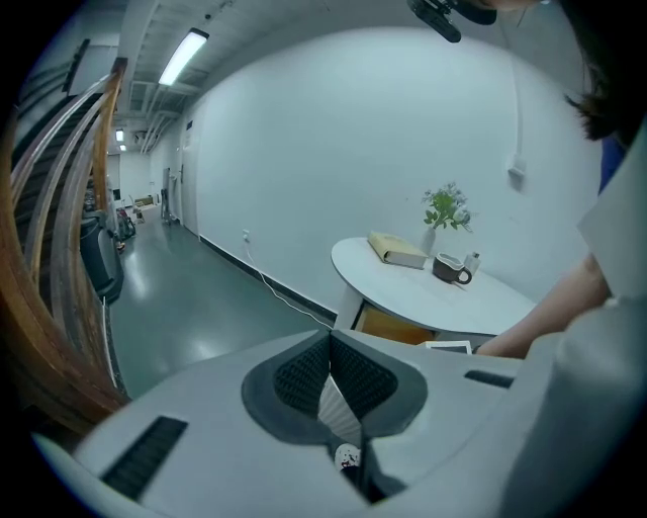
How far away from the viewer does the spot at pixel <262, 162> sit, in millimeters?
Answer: About 1030 mm.
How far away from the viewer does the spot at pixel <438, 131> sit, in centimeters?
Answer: Depth: 51.8 cm.
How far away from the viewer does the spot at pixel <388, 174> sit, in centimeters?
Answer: It's roughly 70.4 cm from the lens.
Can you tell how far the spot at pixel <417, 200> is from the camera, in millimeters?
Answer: It's about 682 mm away.
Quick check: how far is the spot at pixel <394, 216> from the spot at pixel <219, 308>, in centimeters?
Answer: Roughly 138.9 cm.
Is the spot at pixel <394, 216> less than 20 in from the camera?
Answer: no
